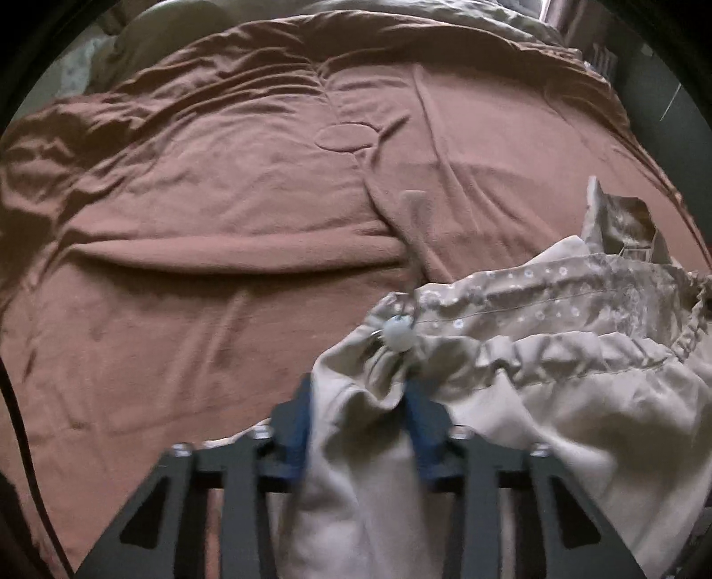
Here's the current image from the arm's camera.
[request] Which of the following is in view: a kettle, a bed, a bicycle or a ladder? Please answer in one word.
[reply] Bed
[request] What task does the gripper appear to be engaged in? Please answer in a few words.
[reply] Handling a piece of fabric
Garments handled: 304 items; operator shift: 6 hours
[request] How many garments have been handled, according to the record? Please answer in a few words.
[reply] 304 items
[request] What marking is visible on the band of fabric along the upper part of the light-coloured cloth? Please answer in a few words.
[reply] Small pale spots
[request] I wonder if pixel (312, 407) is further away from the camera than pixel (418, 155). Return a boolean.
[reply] false
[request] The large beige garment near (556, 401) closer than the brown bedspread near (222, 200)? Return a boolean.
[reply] true
